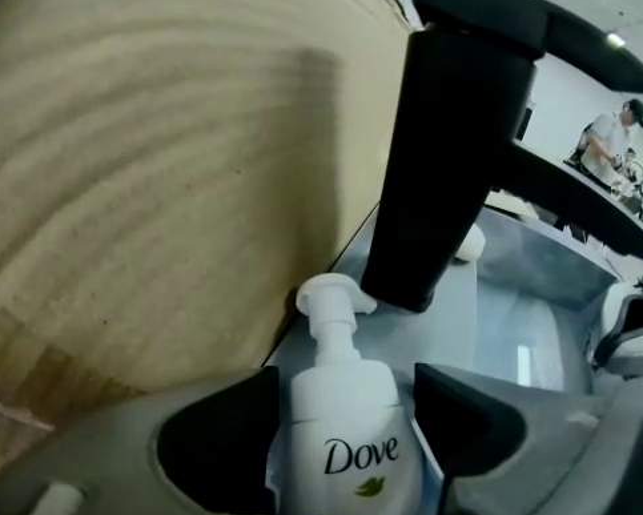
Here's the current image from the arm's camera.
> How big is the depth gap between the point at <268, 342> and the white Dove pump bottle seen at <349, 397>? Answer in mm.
43 mm, approximately.
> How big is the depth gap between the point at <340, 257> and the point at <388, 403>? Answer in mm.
101 mm, approximately.
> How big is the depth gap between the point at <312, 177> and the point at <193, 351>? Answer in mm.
34 mm, approximately.
